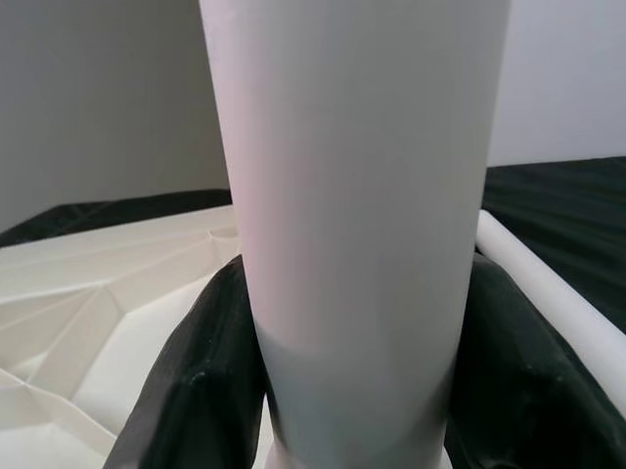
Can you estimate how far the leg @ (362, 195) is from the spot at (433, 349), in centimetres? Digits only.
2.7
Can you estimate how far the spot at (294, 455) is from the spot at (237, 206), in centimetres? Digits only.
4.8
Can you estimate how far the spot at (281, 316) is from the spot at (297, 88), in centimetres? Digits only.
3.3
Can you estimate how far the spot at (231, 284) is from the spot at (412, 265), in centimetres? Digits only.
3.2
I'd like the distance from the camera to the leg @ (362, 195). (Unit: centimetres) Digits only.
5.3
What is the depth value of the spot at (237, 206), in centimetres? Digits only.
6.2
